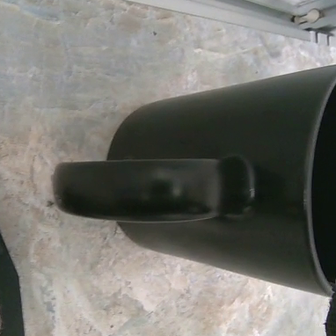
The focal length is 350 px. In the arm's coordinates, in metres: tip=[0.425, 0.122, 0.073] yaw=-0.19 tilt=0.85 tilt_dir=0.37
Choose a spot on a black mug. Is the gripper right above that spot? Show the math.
Black mug: at (229, 143)
Going straight down, the gripper lands at: (49, 260)
Error right in the picture: about 0.029 m
Error up in the picture: about 0.046 m
Picture right, in the arm's axes = (cos(yaw), sin(yaw)) = (cos(-0.19), sin(-0.19)) = (0.982, -0.189)
Picture up, in the arm's axes = (-sin(yaw), cos(yaw)) = (0.189, 0.982)
Move = error right * picture right + error up * picture up = 0.029 * (0.982, -0.189) + 0.046 * (0.189, 0.982) = (0.037, 0.040) m
Target = tip + move = (0.425, 0.122) + (0.037, 0.040) = (0.462, 0.162) m
Distance to move = sqrt(0.037^2 + 0.040^2) = 0.054 m
Lined up (within 0.02 m)? 0.054 >= 0.02, so no
